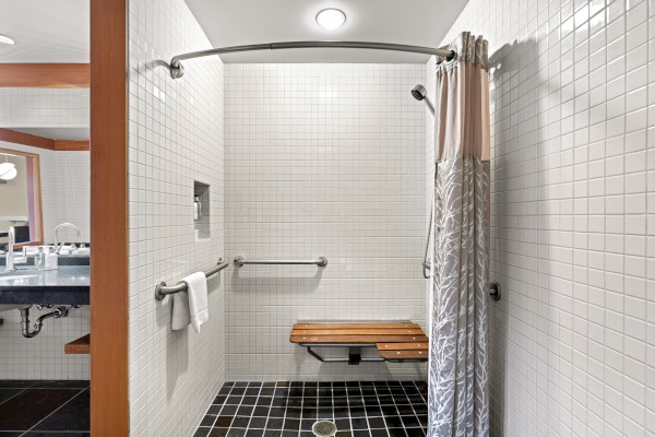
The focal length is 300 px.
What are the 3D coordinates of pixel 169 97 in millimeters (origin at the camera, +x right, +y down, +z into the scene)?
(-758, -579, 1449)

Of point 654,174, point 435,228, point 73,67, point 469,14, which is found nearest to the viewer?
point 654,174

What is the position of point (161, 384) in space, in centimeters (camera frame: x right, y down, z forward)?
(-76, 76, 138)

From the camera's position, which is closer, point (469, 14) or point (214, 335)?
point (469, 14)

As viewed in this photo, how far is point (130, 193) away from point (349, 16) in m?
1.49

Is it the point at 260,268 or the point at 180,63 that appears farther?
the point at 260,268

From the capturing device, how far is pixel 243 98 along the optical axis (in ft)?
7.27

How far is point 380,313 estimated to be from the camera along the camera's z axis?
2.24m

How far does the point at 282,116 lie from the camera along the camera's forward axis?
2203mm

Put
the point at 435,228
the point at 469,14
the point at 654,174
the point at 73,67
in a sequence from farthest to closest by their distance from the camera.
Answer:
the point at 73,67 → the point at 469,14 → the point at 435,228 → the point at 654,174

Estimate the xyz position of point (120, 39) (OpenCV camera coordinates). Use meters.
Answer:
(-0.77, -0.67, 1.13)

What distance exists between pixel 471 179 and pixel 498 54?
2.00 feet

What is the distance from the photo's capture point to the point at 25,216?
2025 millimetres

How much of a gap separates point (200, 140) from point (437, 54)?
1349 mm

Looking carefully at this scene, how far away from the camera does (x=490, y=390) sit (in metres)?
1.43

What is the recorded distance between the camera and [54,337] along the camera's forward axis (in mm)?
2100

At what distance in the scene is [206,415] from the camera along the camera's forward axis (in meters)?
1.86

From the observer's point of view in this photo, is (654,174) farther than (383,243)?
No

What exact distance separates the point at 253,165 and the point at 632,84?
196 centimetres

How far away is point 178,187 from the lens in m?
1.53

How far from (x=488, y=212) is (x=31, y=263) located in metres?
2.71

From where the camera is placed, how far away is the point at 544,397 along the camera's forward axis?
3.58 ft

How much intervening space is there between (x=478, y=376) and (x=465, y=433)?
0.81ft
